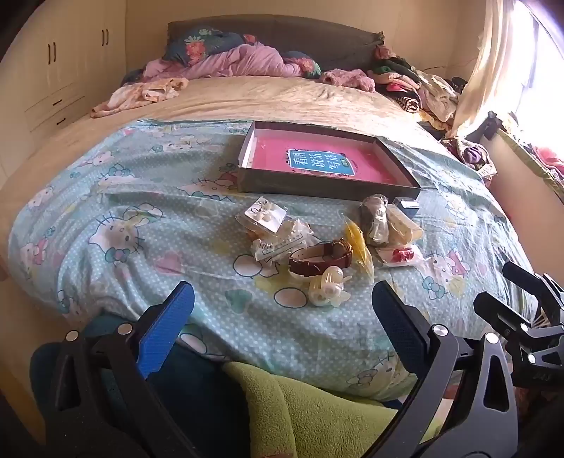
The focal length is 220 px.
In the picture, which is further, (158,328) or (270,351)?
(270,351)

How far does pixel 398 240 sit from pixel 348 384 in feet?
0.650

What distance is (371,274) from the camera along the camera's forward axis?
0.213 m

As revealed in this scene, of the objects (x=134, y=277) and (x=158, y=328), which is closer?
(x=158, y=328)

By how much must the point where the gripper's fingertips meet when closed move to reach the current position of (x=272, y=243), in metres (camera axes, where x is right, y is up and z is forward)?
(-0.009, 0.015, 0.103)

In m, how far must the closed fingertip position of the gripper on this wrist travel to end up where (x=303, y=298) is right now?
0.100

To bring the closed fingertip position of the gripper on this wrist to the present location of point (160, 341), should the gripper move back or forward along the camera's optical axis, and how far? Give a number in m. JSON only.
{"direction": "back", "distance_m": 0.061}

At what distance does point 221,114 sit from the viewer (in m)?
0.574

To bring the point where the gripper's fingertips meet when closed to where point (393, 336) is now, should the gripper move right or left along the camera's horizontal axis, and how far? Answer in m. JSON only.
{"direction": "right", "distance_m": 0.052}

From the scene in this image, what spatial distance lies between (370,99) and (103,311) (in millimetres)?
1440

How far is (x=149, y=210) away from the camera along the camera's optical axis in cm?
26.5

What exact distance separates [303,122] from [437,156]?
1.444ft

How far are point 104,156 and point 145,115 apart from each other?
0.334m

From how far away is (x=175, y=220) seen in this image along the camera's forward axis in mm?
262

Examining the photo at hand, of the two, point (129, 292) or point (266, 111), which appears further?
point (266, 111)

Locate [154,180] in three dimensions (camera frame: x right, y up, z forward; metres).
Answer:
(-0.220, 0.076, 0.325)

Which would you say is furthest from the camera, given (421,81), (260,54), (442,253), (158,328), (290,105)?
(421,81)

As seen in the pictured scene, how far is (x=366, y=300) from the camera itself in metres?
0.220

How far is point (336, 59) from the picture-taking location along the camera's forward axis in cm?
154.7

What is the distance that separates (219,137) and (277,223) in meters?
0.301

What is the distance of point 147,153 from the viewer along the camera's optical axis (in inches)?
14.34

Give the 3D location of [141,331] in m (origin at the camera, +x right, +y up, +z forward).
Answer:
(-0.053, -0.040, 0.062)

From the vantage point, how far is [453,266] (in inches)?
10.03

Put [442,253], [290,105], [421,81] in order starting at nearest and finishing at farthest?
[442,253]
[290,105]
[421,81]

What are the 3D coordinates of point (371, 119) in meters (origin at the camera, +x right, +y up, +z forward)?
(0.358, 0.422, 0.741)

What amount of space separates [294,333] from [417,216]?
286 mm

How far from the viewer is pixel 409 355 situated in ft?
0.215
